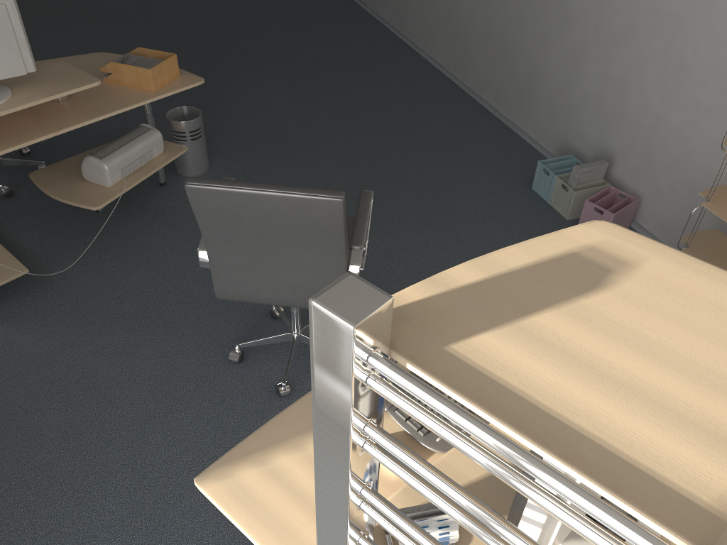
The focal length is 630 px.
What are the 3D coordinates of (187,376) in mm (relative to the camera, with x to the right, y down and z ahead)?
(-747, 440, 2666)

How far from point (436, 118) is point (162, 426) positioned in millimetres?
3066

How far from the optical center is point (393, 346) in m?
0.81

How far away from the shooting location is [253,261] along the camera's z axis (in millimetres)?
2168

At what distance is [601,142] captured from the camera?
3.75m

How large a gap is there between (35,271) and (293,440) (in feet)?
7.24

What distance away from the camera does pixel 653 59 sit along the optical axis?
3.26 meters

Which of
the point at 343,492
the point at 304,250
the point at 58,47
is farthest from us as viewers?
the point at 58,47

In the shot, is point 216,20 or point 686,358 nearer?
point 686,358

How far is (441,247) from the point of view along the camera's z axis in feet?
11.2

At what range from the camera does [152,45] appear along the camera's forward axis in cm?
556

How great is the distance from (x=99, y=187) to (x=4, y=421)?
1.29m

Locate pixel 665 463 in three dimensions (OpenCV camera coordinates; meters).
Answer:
(0.33, 0.21, 0.69)

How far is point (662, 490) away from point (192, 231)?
3.10m

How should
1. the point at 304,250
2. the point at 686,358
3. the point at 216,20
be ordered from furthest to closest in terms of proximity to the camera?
the point at 216,20 > the point at 304,250 > the point at 686,358

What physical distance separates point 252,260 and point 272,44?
4.07 meters

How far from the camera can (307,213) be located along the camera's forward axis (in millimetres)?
1924

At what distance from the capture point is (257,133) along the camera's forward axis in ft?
14.3

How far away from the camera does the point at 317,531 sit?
1081 millimetres

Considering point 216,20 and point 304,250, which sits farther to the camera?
point 216,20

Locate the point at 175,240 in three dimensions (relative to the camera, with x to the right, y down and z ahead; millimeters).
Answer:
(-1016, -174, 3394)

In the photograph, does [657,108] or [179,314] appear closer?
[179,314]

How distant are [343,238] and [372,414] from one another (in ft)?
3.94
